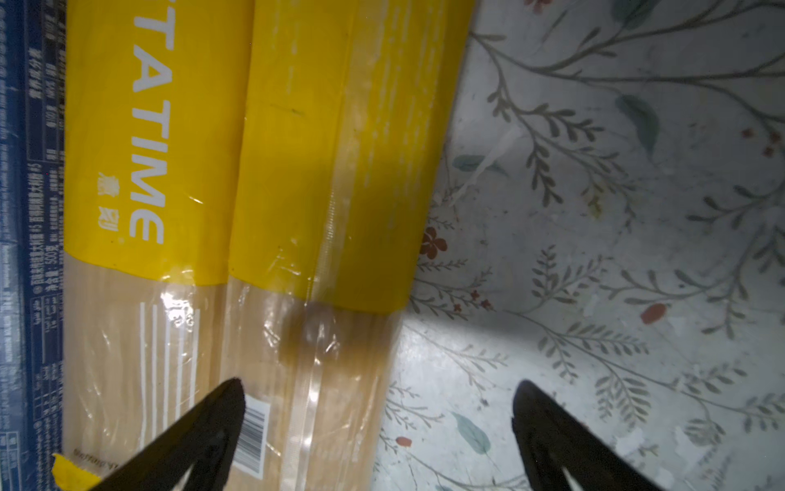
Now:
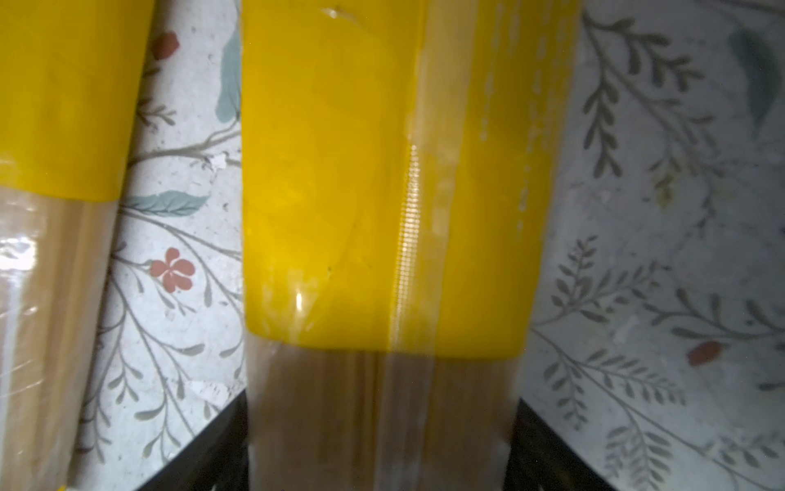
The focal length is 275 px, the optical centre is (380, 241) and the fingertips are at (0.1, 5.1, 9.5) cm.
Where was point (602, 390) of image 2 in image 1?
[584, 352]
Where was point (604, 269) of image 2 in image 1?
[565, 266]
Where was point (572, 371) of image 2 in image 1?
[558, 341]
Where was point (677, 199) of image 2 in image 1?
[606, 210]
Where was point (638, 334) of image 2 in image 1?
[601, 307]
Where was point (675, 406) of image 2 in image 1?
[641, 356]
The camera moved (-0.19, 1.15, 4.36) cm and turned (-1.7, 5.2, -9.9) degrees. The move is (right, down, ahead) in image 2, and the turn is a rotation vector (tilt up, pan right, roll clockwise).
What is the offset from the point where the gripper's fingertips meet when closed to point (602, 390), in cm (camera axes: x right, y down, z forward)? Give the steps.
Match in image 1: (584, 352)
Lens distortion: small
Corrected for the turn = (584, 352) rotated by (1.7, -5.2, 9.9) degrees = (526, 366)
Parallax in x = 526 - 602 = -76 px
Pixels from centre = 526 - 380 = 146 px
Depth = (focal length * move right - pixels from centre * move ahead) / parallax = (275 * (-0.19) - 146 * 4.36) / (-76) = (-52.25 - 636.56) / (-76) = -688.81 / (-76) = 9.1 cm
Right of the camera ≈ 7.4 cm
Down from the camera ≈ 4.6 cm
Offset = (right, down, depth) - fingertips = (7.4, 4.6, 9.1) - (0.1, 5.1, 9.5) = (7.3, -0.5, -0.4) cm
Would the fingertips close on that exact spot? no
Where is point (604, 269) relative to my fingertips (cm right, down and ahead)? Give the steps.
Match in image 1: (565, 266)
Lens distortion: small
Corrected for the turn = (565, 266) rotated by (1.7, -5.2, 9.9) degrees = (524, 284)
Parallax in x = 524 - 604 = -80 px
Pixels from centre = 524 - 380 = 144 px
Depth = (focal length * move right - pixels from centre * move ahead) / parallax = (275 * (-0.19) - 144 * 4.36) / (-80) = (-52.25 - 627.84) / (-80) = -680.09 / (-80) = 8.5 cm
Right of the camera = (x - centre x) * depth / focal length = (604 - 380) * 8.5 / 275 = 6.9 cm
Down from the camera = (y - centre y) * depth / focal length = (269 - 241) * 8.5 / 275 = 0.9 cm
Offset = (right, down, depth) - fingertips = (6.9, 0.9, 8.5) - (0.1, 5.1, 9.5) = (6.8, -4.2, -1.0) cm
Would the fingertips close on that exact spot? no
